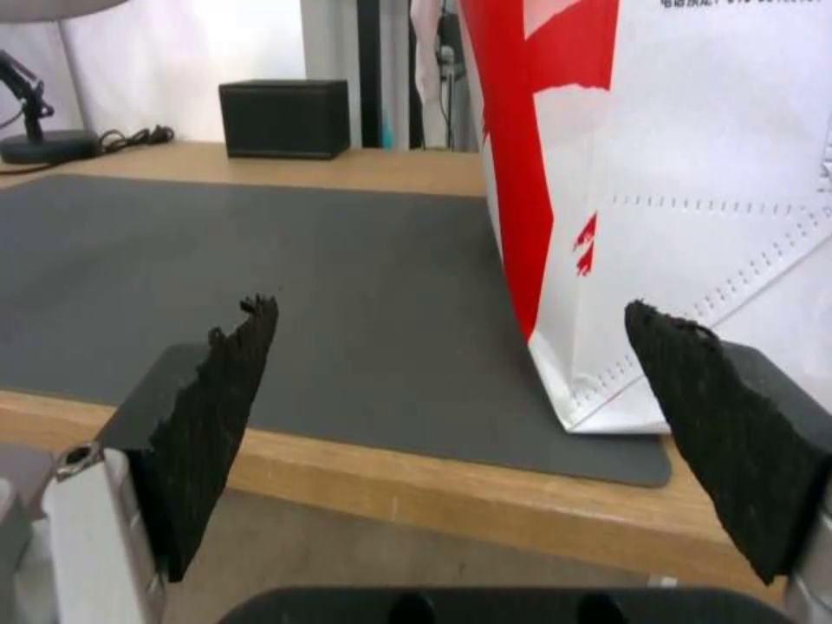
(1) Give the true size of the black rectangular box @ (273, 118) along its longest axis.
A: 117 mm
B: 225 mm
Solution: B
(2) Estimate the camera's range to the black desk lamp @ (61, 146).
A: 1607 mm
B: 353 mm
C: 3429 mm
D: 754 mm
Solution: D
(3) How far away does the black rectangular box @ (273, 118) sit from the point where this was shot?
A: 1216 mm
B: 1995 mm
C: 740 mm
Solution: C
